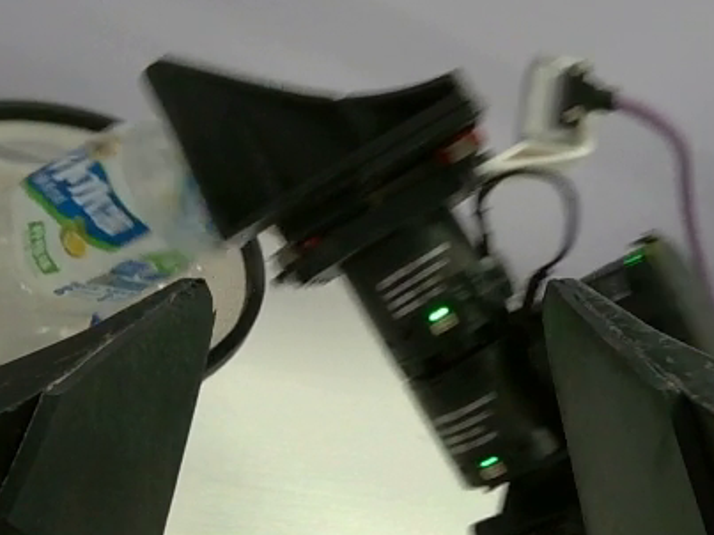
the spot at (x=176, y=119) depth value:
25 centimeters
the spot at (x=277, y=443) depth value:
62 centimeters
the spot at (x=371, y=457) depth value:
65 centimeters
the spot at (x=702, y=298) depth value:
24 centimeters
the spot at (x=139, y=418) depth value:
11 centimeters
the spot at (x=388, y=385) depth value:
72 centimeters
